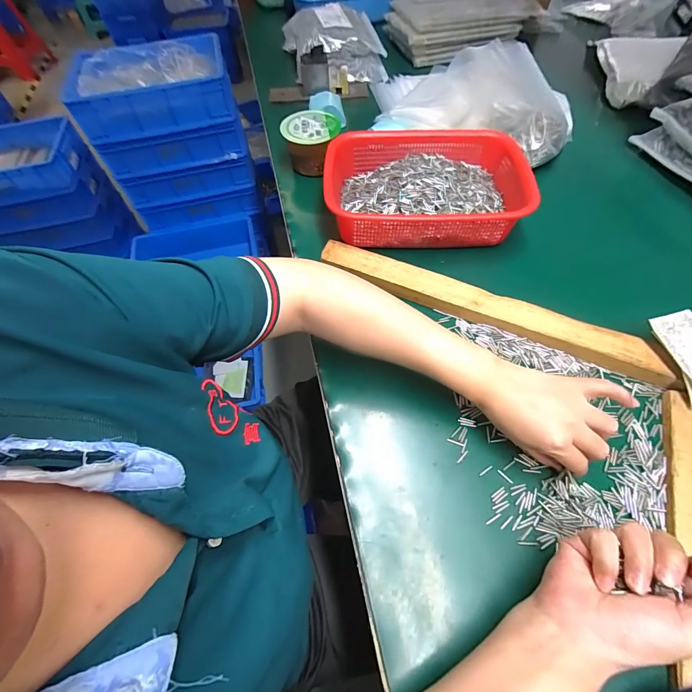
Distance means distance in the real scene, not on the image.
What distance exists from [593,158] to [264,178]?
147.7 cm

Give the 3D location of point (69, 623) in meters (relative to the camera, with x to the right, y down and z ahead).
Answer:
(-0.120, 0.120, 0.148)

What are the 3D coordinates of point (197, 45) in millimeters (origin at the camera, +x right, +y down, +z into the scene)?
(-442, -896, 1021)

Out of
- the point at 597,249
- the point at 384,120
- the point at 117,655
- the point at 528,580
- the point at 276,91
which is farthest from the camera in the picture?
the point at 276,91

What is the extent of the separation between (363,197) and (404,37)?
0.57 meters

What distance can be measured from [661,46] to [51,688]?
1.23m

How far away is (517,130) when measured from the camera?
1.888ft

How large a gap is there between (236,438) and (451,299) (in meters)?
0.30

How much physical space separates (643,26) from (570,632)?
4.243ft

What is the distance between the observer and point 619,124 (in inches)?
26.49

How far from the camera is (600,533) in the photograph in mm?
257

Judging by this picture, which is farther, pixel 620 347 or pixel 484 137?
pixel 484 137

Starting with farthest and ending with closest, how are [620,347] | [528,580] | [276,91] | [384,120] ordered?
[276,91] → [384,120] → [620,347] → [528,580]

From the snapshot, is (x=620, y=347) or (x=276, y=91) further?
(x=276, y=91)

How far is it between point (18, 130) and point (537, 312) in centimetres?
172.0

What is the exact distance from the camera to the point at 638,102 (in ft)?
2.19

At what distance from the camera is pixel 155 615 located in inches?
6.21

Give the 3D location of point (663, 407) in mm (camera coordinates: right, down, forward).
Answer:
(343, 67, 370)

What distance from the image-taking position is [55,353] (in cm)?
18.5

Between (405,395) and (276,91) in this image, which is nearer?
(405,395)

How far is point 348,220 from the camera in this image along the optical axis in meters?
0.45

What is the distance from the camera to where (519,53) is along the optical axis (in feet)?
1.52

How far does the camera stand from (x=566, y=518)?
1.048 ft
